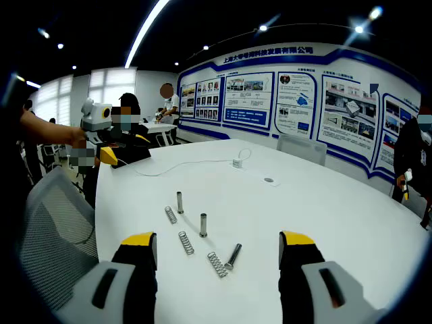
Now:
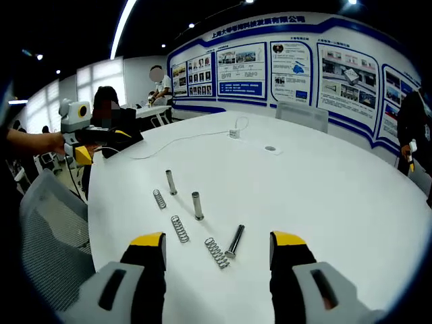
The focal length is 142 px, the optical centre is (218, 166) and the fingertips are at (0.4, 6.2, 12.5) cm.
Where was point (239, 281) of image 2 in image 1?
[236, 290]
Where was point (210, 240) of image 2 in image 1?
[212, 254]
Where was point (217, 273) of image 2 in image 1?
[216, 281]
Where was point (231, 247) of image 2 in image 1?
[229, 260]
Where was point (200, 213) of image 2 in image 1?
[205, 231]
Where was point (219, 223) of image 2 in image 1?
[220, 240]
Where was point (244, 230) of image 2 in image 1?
[241, 248]
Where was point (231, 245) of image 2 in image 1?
[230, 259]
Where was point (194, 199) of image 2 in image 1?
[201, 219]
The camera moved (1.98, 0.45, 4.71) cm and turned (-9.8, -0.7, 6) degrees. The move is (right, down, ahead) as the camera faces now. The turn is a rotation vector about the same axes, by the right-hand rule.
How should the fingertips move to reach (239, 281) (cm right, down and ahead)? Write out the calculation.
In image 1: (236, 290)
Lens distortion: too large to triangulate
Depth ≈ 14.3 cm
Right of the camera ≈ 2.9 cm
Down from the camera ≈ 15.2 cm
From the fingertips = (right, down, depth) - fingertips = (2.9, 15.2, 14.3) - (0.4, 6.2, 12.5) = (2.5, 9.0, 1.8) cm
Would closing now pinch that exact spot? no
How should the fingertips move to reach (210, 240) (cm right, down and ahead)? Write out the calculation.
In image 1: (212, 254)
Lens distortion: too large to triangulate
Depth ≈ 20.4 cm
Right of the camera ≈ -1.3 cm
Down from the camera ≈ 11.7 cm
From the fingertips = (right, down, depth) - fingertips = (-1.3, 11.7, 20.4) - (0.4, 6.2, 12.5) = (-1.7, 5.5, 7.9) cm
Would closing now pinch that exact spot? no
